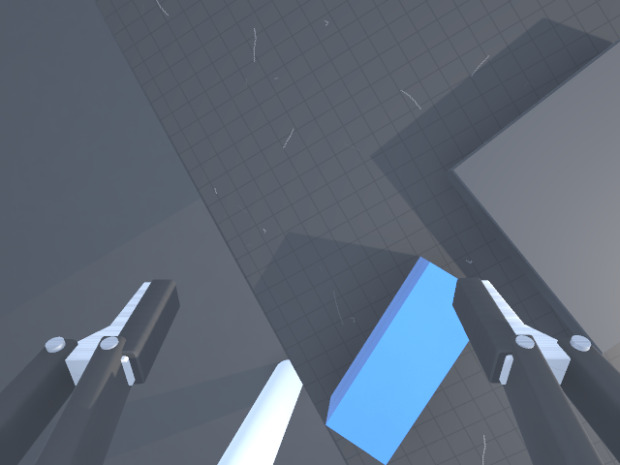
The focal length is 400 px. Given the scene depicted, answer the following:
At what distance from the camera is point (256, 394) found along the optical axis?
46.37 inches

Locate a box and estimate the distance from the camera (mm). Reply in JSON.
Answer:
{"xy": [560, 197], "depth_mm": 202}

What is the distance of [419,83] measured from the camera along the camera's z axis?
230mm

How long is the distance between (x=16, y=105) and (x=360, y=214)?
1446 mm

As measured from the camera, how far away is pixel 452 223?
9.02 inches

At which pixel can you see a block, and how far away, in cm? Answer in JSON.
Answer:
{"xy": [399, 363], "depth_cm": 20.1}

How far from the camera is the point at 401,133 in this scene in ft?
0.760

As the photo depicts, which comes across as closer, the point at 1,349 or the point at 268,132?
the point at 268,132

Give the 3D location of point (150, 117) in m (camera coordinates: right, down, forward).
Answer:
(-0.476, -0.343, 1.201)

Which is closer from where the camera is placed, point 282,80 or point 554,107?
point 554,107

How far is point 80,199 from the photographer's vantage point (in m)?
1.237

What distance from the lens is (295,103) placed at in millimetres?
239

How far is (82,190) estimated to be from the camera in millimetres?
1235

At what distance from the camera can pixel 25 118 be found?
1.255m

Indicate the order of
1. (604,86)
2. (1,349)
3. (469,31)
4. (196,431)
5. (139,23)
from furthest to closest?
(1,349) → (196,431) → (139,23) → (469,31) → (604,86)

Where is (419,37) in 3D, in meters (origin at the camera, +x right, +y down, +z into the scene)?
(0.063, -0.111, 0.229)

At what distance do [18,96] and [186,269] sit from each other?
2.509 feet

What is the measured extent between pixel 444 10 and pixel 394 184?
4.00 inches

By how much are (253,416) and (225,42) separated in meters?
0.767
